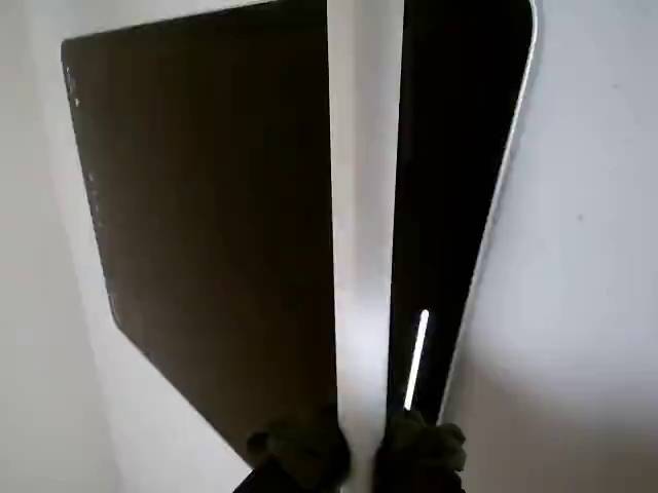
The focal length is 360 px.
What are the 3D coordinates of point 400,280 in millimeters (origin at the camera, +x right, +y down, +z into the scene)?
(27, 3, 95)

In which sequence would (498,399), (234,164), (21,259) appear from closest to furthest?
(498,399)
(234,164)
(21,259)

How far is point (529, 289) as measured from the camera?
7.9 cm

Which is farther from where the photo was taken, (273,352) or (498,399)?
(273,352)

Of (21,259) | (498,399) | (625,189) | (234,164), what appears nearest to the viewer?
(625,189)

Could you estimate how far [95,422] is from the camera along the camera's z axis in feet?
1.481

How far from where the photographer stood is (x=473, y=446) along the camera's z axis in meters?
0.100

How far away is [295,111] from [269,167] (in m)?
0.021

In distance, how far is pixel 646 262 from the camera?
6.4 centimetres

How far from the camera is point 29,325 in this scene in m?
0.383

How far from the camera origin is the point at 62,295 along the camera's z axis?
0.392 meters

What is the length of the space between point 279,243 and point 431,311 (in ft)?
0.185

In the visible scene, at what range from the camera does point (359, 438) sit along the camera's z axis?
0.084m

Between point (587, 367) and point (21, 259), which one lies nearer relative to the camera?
point (587, 367)

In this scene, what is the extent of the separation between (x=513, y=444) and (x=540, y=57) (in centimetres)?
8.9

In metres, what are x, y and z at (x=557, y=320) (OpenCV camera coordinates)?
(0.055, 0.011, 0.077)

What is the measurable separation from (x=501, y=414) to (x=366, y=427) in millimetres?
37

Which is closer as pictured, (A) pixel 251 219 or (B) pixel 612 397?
(B) pixel 612 397

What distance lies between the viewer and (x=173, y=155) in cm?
16.2

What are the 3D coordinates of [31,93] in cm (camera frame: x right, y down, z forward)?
(-25.0, -16.4, 33.0)

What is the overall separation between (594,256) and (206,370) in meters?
0.185

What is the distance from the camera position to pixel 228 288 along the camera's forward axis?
0.525 ft

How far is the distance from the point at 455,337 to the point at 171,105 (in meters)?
0.142
